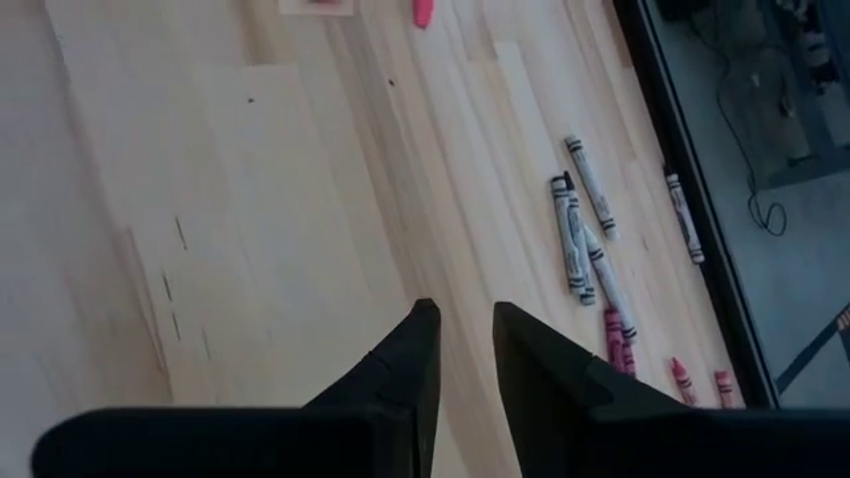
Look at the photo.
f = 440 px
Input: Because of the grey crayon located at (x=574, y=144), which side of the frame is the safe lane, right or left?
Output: left
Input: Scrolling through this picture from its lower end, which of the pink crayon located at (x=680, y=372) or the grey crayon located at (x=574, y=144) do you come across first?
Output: the pink crayon
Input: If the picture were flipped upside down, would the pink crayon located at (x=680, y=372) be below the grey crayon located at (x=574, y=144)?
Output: no
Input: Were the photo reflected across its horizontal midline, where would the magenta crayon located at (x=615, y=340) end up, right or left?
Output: right
